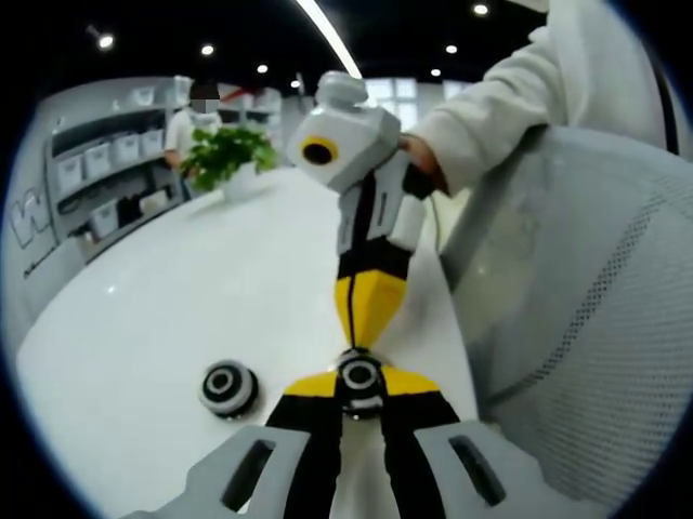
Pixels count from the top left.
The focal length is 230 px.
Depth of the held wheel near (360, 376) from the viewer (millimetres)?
Its depth is about 125 millimetres.

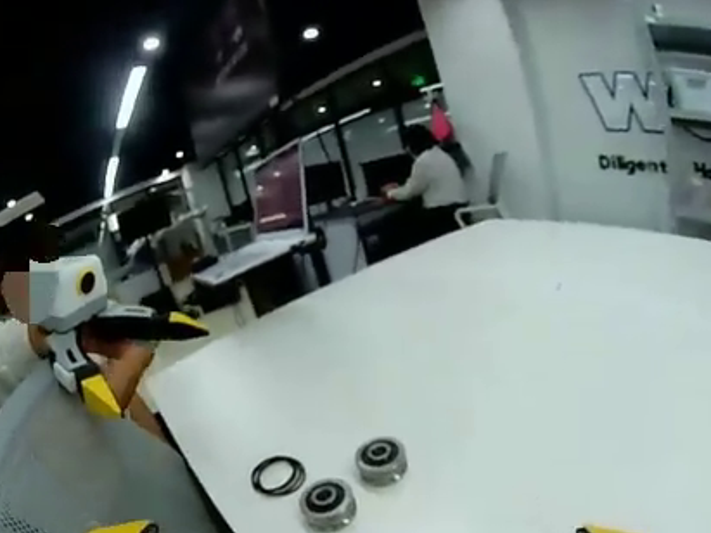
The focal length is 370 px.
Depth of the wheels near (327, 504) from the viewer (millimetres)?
Its depth is about 219 millimetres.

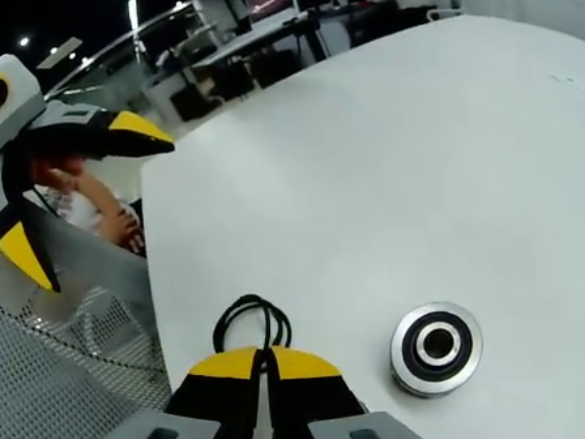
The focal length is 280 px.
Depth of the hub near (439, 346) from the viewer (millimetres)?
Its depth is about 94 millimetres.

